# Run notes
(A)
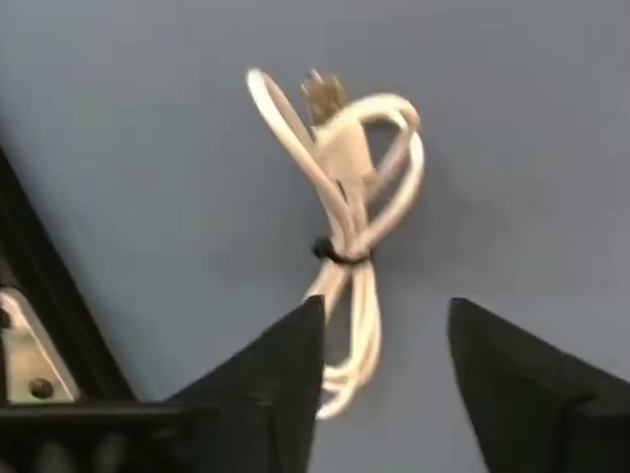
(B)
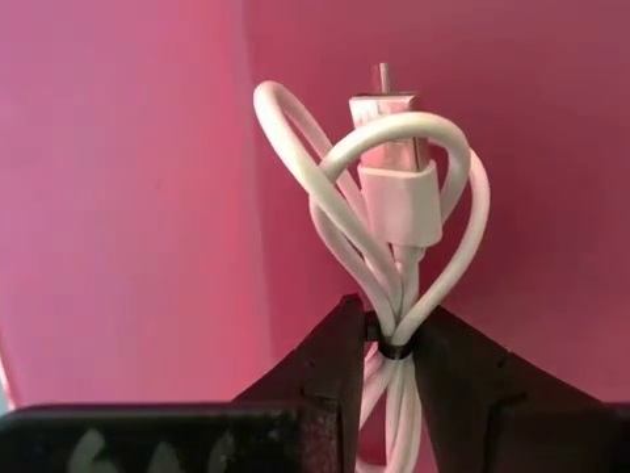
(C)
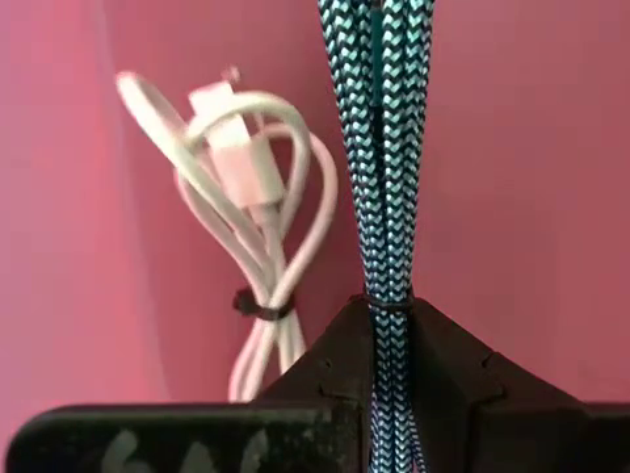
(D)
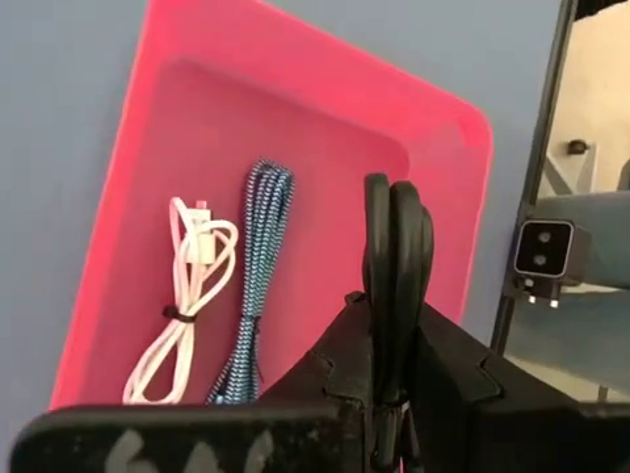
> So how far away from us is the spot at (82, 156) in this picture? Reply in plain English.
The z-distance from the camera to the spot at (82, 156) is 21 cm.
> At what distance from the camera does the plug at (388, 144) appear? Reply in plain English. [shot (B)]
The distance from the camera to the plug at (388, 144) is 8 cm.
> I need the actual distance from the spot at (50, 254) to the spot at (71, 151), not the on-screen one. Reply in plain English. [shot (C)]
Measured in 3D, the distance from the spot at (50, 254) to the spot at (71, 151) is 3 cm.
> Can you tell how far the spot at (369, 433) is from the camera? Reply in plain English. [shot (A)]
The spot at (369, 433) has a depth from the camera of 17 cm.
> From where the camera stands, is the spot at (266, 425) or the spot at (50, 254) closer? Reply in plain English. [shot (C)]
In the comparison between the spot at (266, 425) and the spot at (50, 254), the closer to the camera is the spot at (266, 425).
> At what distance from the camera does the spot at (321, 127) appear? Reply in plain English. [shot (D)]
The spot at (321, 127) lies at roughly 26 cm from the camera.
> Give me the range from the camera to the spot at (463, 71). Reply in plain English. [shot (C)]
Judging by eye, the spot at (463, 71) is 11 cm from the camera.
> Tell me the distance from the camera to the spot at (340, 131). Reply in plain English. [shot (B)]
The distance between the camera and the spot at (340, 131) comes out to 10 cm.
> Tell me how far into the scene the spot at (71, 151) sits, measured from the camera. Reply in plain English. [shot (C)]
The z-distance from the camera to the spot at (71, 151) is 12 cm.
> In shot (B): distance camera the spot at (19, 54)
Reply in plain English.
Measured from the camera, the spot at (19, 54) is 12 cm away.
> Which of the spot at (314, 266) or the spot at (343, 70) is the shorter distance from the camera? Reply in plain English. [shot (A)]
Of the spot at (314, 266) and the spot at (343, 70), the shallower in depth is the spot at (343, 70).
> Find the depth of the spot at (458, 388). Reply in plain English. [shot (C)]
The spot at (458, 388) appears at a camera distance of 6 cm.
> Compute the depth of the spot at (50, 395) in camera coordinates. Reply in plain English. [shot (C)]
The distance from the camera to the spot at (50, 395) is 13 cm.
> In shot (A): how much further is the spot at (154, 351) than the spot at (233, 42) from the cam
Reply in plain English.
The offset in depth of the spot at (154, 351) relative to the spot at (233, 42) is 5 cm.
